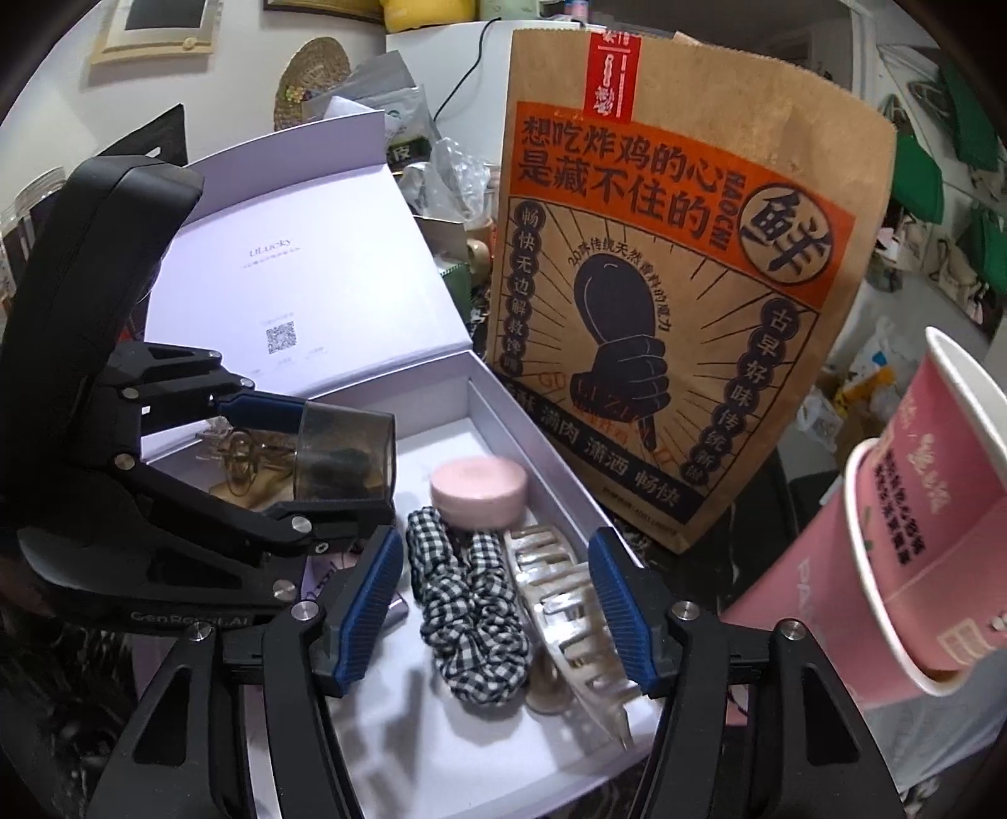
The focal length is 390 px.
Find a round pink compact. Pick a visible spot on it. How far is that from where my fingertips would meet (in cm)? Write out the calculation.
Where the fingertips would meet: at (499, 537), depth ~ 12.9 cm
Round pink compact: at (480, 493), depth ~ 18.4 cm
Ahead = object depth - fingertip depth = 18.4 - 12.9 = 5.5 cm
Right of the fingertips ~ -0.9 cm
Down from the fingertips ~ -0.6 cm
Straight-line distance = sqrt(ahead**2 + right**2 + down**2) = sqrt(5.5**2 + (-0.9)**2 + (-0.6)**2) = 5.6 cm
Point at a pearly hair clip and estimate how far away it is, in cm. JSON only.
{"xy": [567, 605], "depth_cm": 12.5}
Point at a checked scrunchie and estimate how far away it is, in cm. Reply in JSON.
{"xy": [469, 605], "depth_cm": 13.5}
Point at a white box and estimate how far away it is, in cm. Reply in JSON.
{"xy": [554, 467], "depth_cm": 17.9}
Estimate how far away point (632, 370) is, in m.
0.162
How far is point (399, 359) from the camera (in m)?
0.217
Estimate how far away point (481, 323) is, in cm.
35.9
